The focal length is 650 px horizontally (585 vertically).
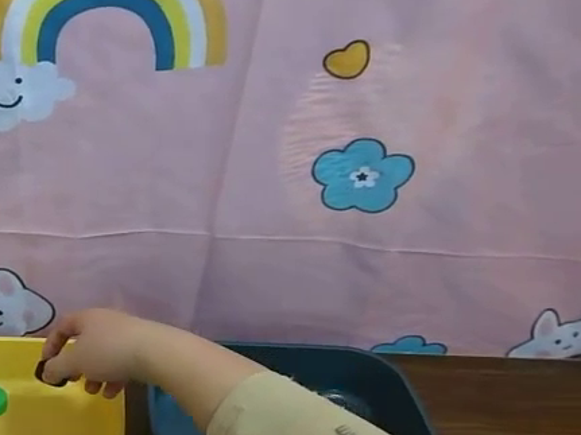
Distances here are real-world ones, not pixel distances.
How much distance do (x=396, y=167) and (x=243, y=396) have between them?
1.018 feet

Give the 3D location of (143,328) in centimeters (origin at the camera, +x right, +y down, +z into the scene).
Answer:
(-9.9, 8.5, 44.3)

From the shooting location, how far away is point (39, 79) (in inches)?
19.75

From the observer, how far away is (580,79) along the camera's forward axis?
0.61 metres

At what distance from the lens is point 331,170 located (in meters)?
0.61

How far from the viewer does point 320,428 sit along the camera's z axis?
0.36 m

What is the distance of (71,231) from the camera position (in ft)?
1.91

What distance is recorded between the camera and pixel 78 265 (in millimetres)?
610

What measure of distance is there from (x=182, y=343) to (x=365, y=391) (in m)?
0.28

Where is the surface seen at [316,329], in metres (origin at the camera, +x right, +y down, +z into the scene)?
(0.027, 0.132, 0.720)

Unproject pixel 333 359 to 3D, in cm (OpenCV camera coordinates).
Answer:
(4.2, 15.5, 66.4)

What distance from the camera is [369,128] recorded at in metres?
0.60

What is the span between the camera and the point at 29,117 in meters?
0.51

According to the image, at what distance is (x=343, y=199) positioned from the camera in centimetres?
63.2
